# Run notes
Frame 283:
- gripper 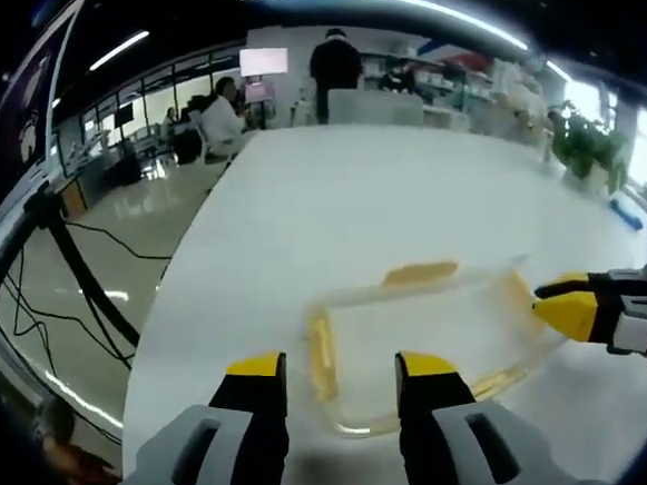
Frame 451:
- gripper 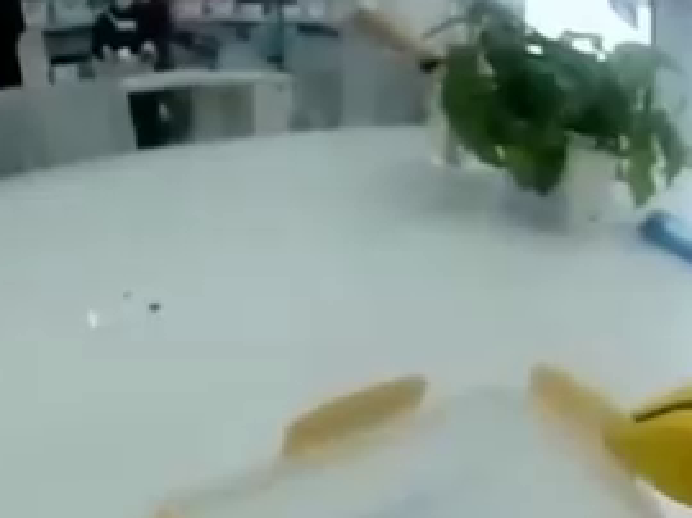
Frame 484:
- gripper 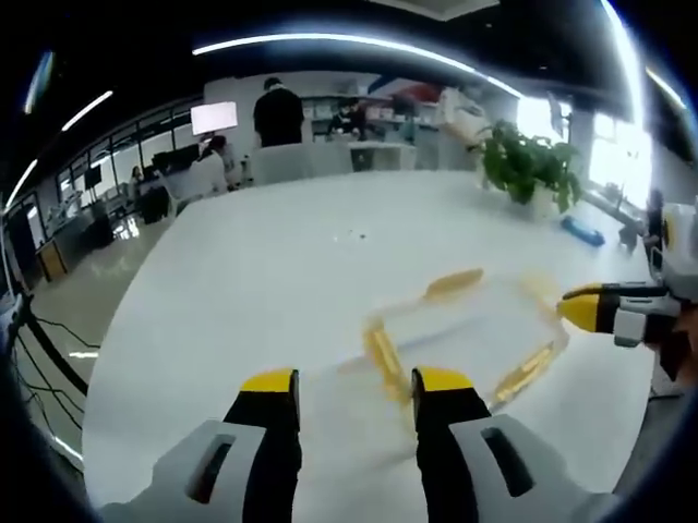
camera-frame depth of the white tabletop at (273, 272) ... 0.351 m
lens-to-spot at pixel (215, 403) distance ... 0.164 m
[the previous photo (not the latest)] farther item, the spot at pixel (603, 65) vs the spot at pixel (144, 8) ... The spot at pixel (144, 8)
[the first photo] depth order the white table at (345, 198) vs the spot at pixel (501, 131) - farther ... The spot at pixel (501, 131)
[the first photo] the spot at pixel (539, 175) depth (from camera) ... 0.469 m
